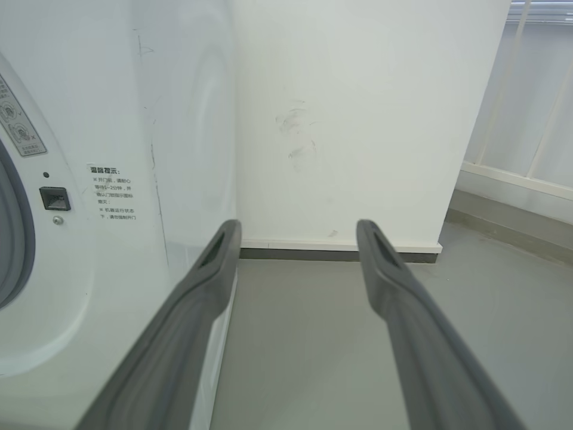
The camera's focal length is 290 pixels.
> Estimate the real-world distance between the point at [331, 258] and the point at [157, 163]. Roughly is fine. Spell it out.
Thirty-three inches
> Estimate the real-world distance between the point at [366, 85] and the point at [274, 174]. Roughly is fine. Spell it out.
Fourteen inches
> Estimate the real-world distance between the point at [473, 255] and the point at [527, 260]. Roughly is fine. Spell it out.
Eight inches
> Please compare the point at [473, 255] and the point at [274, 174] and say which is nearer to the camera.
The point at [274, 174]
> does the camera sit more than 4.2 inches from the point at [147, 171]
Yes
